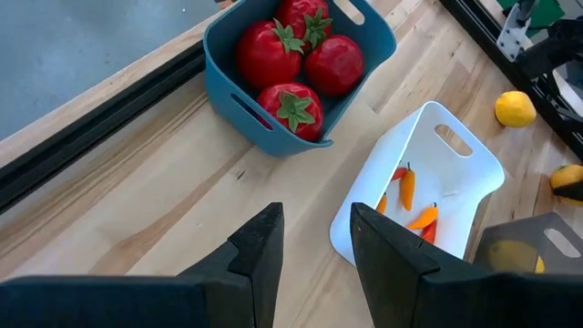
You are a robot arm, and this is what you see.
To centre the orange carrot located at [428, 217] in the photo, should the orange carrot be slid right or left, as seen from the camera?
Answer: Left.
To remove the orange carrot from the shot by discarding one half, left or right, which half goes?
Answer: Right.
